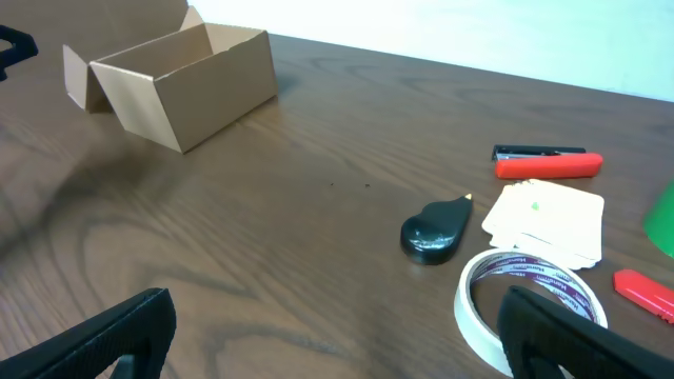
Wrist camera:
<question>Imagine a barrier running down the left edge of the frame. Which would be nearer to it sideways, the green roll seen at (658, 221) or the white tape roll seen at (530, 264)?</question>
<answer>the white tape roll</answer>
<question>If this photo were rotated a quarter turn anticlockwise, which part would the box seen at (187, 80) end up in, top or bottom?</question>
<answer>bottom</answer>
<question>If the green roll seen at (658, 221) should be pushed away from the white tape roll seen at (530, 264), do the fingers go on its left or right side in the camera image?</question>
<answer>left</answer>
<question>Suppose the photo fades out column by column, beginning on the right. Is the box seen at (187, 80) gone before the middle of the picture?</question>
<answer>no</answer>
